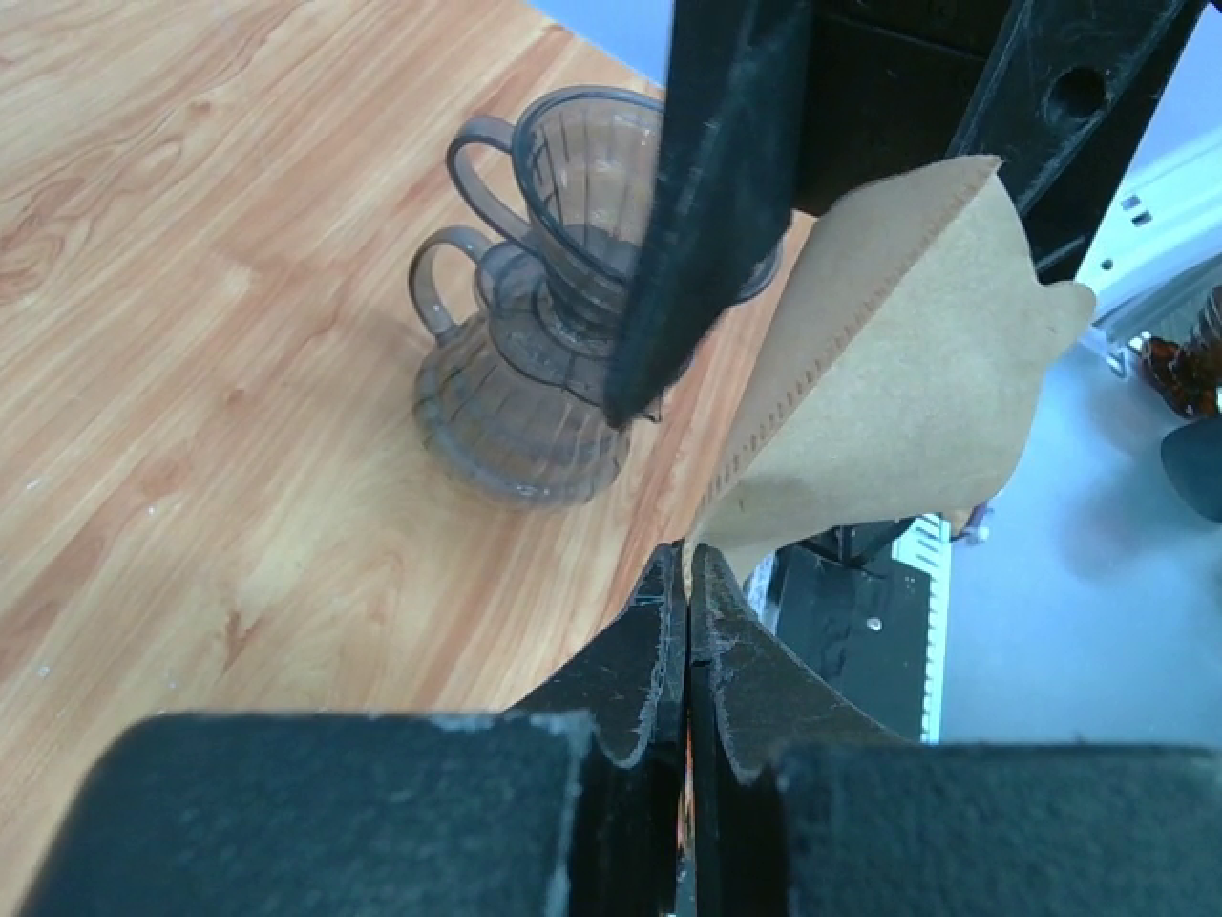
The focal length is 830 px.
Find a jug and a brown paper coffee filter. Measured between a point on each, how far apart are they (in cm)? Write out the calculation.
Jug: at (520, 434), depth ≈ 36.3 cm
Brown paper coffee filter: at (919, 335), depth ≈ 13.1 cm
Difference in the image plane ≈ 11.2 cm
Depth difference = 36.3 - 13.1 = 23.2 cm
Total distance = √(difference in the image plane² + depth difference²) = √(11.2² + 23.2²) = 25.8 cm
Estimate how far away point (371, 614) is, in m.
0.350
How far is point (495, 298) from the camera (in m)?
0.335
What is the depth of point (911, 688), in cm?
45.7
